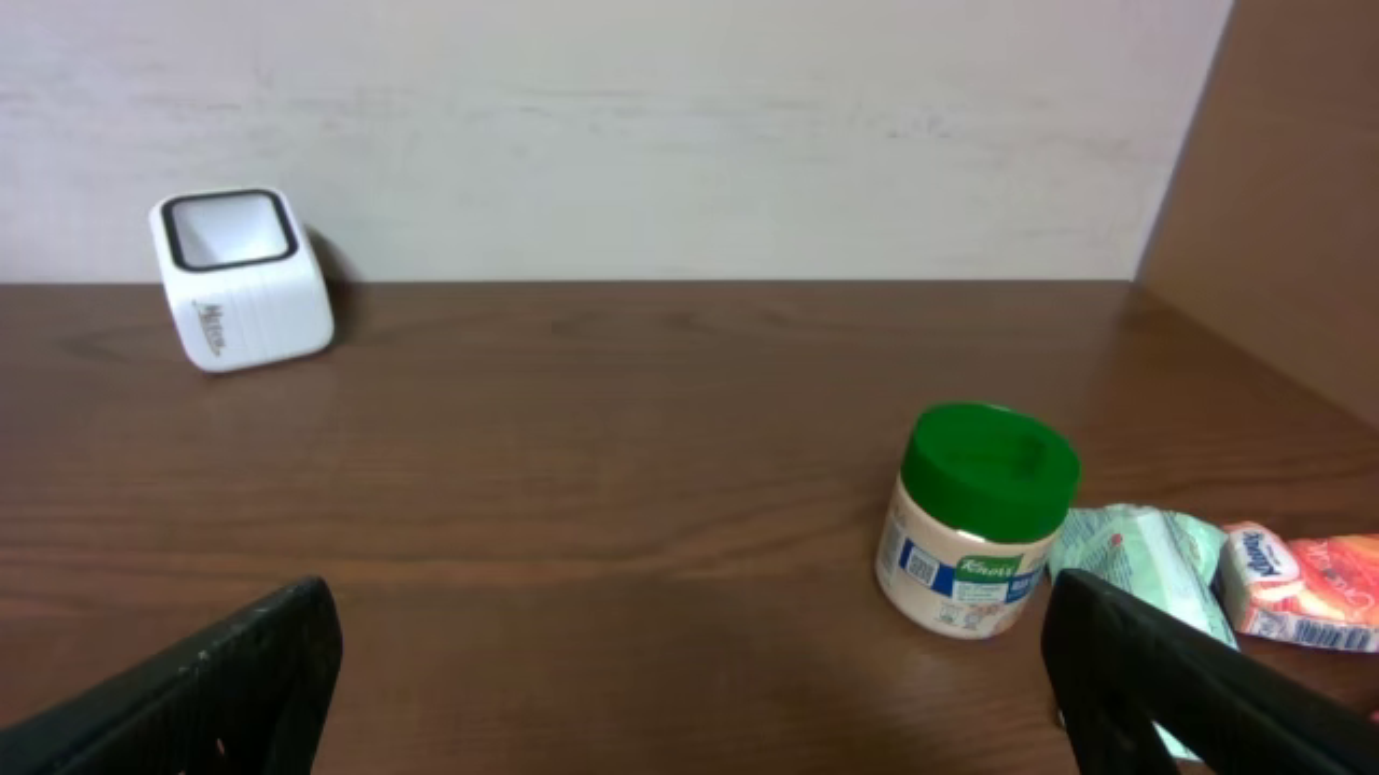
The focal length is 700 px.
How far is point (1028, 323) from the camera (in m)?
0.58
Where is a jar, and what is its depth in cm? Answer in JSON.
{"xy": [987, 470], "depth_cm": 26.4}
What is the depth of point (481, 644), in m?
0.29
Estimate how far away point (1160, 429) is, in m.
0.45
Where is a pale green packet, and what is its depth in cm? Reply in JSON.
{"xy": [1143, 547], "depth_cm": 30.0}
